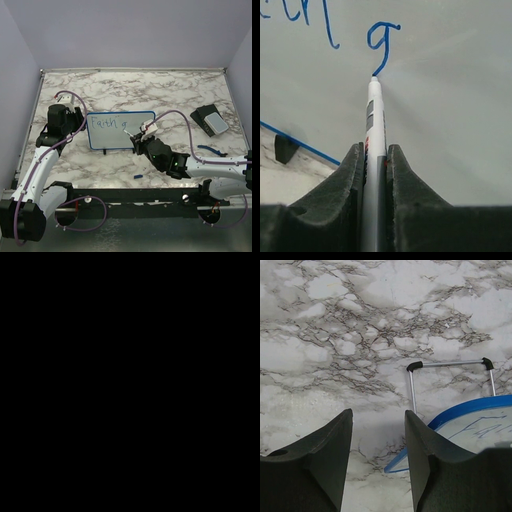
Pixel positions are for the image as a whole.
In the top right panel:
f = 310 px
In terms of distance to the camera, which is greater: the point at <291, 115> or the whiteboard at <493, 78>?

the point at <291, 115>

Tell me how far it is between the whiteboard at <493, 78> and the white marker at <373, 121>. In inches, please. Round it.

3 in

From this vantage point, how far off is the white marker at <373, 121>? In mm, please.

155 mm

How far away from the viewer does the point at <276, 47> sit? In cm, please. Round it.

23 cm

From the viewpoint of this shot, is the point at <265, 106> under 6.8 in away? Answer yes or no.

no

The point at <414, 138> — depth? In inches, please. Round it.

9 in

